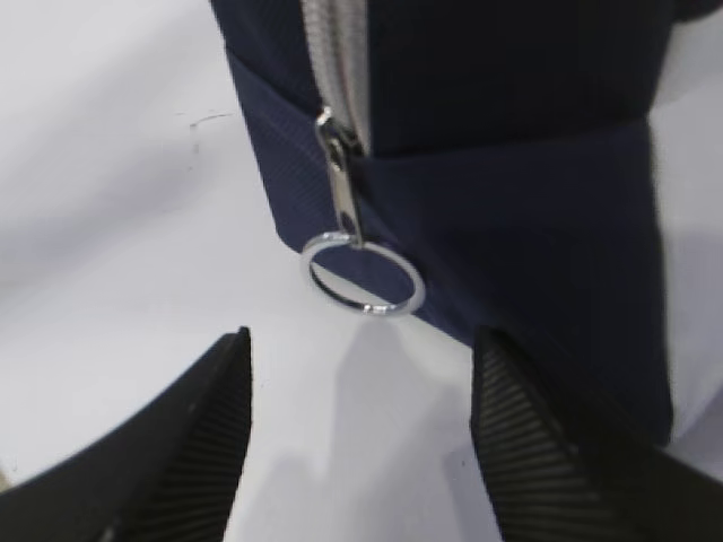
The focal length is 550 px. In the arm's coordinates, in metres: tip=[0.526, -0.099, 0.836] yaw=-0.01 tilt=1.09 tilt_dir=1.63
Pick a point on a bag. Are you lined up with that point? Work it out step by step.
Bag: at (486, 160)
Where the gripper would land if lowered vertically: (386, 459)
Offset right in the image: about 0.029 m
Offset up in the image: about 0.018 m
Image right, in the arm's axes = (cos(yaw), sin(yaw)) = (cos(-0.01), sin(-0.01)) = (1.000, -0.010)
Image up, in the arm's axes = (-sin(yaw), cos(yaw)) = (0.010, 1.000)
Move = offset right * image right + offset up * image up = 0.029 * (1.000, -0.010) + 0.018 * (0.010, 1.000) = (0.029, 0.018) m
Goal = tip + move = (0.526, -0.099) + (0.029, 0.018) = (0.555, -0.081) m
Length of the move = sqrt(0.029^2 + 0.018^2) = 0.034 m
Lined up (within 0.02 m)? 0.034 >= 0.02, so no
